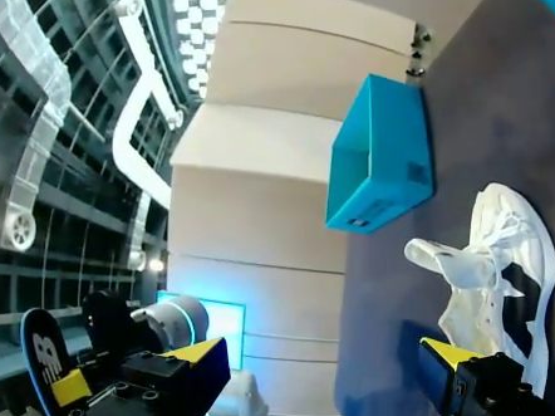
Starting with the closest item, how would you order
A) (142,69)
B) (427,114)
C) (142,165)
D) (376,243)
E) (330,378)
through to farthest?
(427,114)
(376,243)
(330,378)
(142,69)
(142,165)

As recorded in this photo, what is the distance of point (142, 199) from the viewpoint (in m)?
5.87

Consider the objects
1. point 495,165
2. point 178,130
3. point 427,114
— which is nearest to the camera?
point 495,165

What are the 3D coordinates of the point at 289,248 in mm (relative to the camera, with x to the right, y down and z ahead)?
(89, 303, 1988)

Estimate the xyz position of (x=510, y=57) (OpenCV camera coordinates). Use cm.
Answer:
(33.8, -26.2, 24.2)

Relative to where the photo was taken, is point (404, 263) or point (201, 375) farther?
point (404, 263)

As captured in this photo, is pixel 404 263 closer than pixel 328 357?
Yes

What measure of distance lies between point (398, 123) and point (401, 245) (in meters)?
0.28

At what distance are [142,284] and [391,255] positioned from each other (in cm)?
688.0

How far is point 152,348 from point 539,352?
0.46 meters

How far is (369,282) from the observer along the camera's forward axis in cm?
71.4

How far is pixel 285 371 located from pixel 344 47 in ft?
9.35

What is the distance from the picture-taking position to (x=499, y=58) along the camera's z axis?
10.59 inches

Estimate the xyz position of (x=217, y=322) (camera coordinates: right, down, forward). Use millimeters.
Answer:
(-430, 756, 1658)

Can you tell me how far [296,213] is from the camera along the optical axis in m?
1.92

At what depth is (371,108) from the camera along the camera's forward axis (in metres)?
0.51

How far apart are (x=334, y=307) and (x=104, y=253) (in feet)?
17.76

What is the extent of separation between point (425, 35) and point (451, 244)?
253.6 centimetres

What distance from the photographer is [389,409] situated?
0.43m

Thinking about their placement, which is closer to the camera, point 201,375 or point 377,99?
point 201,375

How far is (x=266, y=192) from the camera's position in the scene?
1883mm

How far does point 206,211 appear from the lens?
76.03 inches

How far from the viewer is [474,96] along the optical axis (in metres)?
0.34
